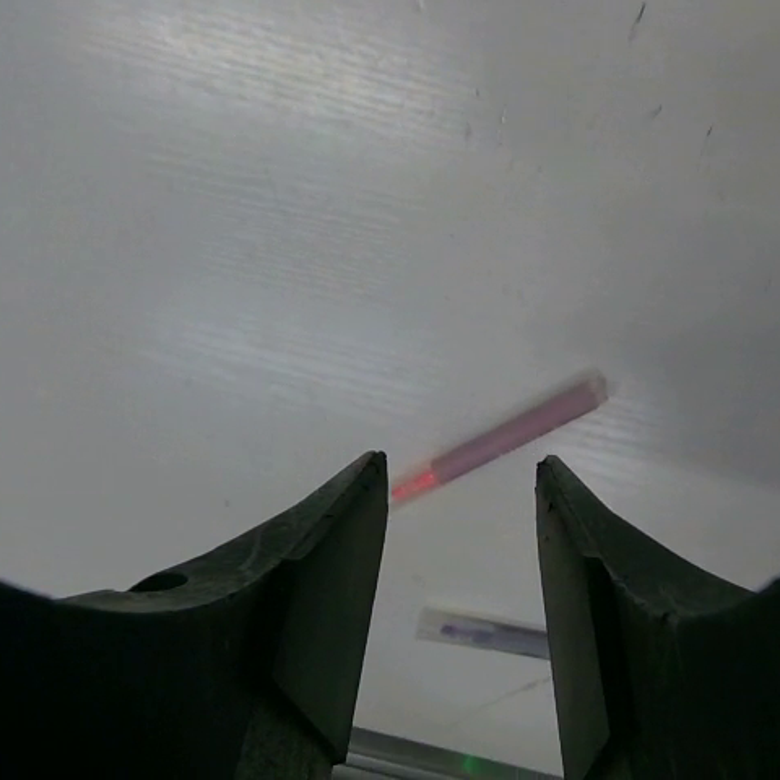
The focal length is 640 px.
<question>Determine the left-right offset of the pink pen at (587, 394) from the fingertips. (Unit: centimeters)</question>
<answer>Right 4.7 centimeters.</answer>
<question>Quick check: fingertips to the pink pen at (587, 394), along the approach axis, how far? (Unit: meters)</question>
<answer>0.084 meters.</answer>
